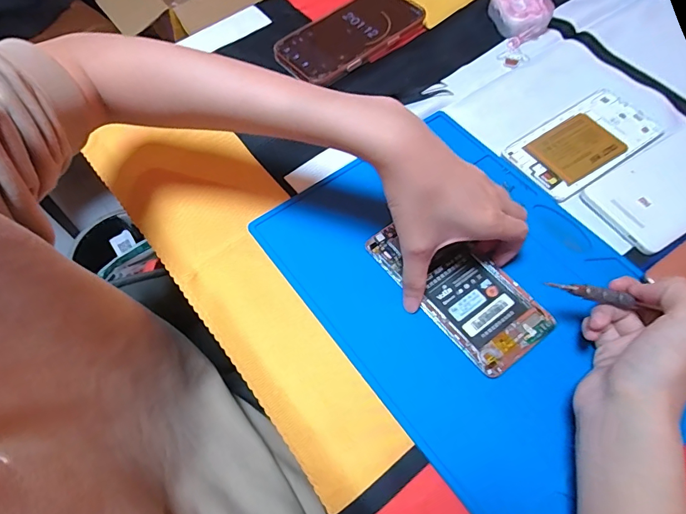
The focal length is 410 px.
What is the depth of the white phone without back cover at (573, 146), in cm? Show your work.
Edge pixels: (530, 179), (635, 108)
Real span parallel to the image plane ≈ 11.7 cm
Span in the image = √((635 − 530)² + (179 − 108)²) = 127 px
Distance = focal length × real span ÷ span in the image = 410 × 11.7 ÷ 127 = 37.8 cm
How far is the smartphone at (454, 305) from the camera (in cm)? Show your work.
Edge pixels: (390, 224), (522, 356)
Real span parallel to the image plane ≈ 14.7 cm
Span in the image = √((522 − 390)² + (356 − 224)²) = 187 px
Distance = focal length × real span ÷ span in the image = 410 × 14.7 ÷ 187 = 32.2 cm
